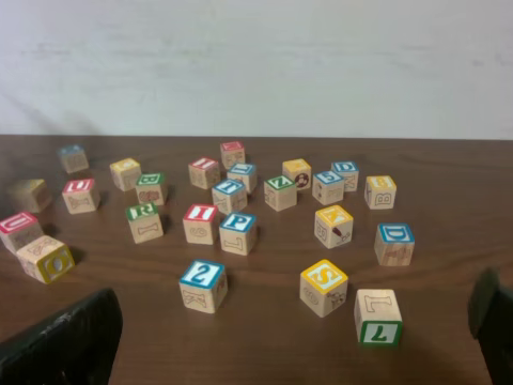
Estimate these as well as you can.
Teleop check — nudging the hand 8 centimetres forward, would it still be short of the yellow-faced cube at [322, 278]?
yes
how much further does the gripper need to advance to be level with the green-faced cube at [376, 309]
roughly 12.7 centimetres
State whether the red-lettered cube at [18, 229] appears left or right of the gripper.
left
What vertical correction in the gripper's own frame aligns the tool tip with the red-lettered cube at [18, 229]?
down by 10.4 centimetres
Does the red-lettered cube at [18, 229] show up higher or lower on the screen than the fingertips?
higher
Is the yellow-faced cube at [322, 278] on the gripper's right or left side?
right
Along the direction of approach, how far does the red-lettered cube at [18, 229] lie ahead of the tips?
roughly 21.9 centimetres
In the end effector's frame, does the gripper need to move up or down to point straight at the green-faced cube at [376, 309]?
down
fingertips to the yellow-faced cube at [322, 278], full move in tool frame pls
right by 2.4 centimetres, down by 11.0 centimetres, forward by 15.5 centimetres
